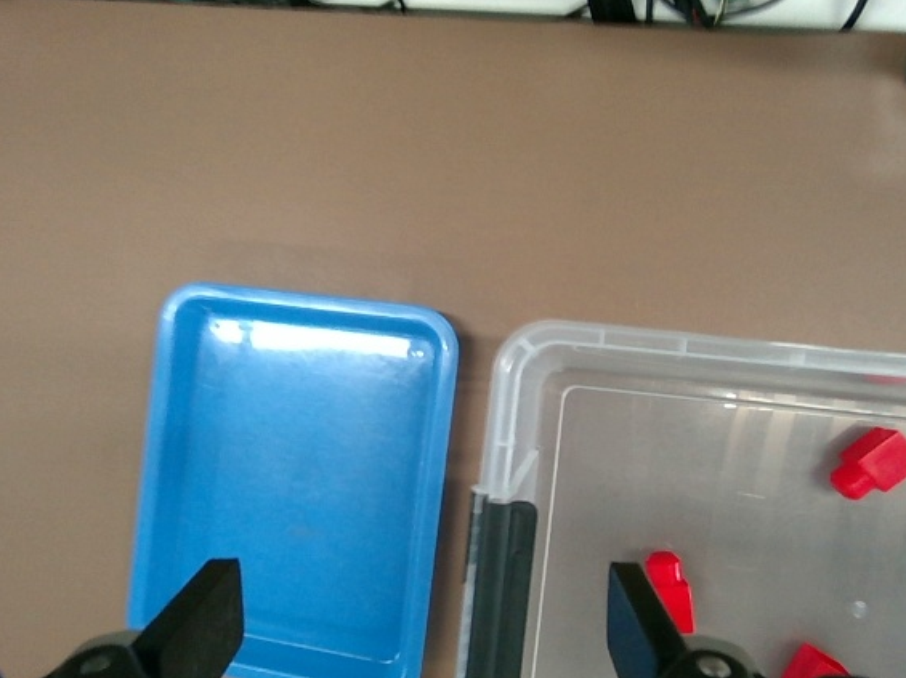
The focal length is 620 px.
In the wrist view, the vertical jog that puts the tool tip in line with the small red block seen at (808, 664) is 19.1cm down.
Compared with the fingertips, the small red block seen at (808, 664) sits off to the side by 27.0cm right.
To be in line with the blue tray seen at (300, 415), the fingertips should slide 13.4cm left.
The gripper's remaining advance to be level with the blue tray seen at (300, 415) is 38.3cm.
